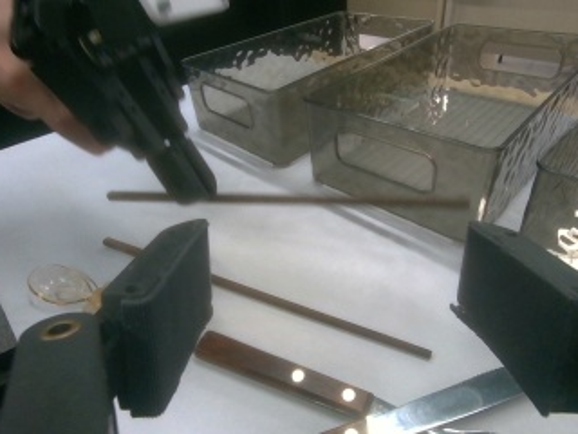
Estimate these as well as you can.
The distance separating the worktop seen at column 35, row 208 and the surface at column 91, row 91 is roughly 226 millimetres.
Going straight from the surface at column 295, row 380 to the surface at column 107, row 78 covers 181 millimetres.
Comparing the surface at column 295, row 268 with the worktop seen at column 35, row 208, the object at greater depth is the worktop seen at column 35, row 208.
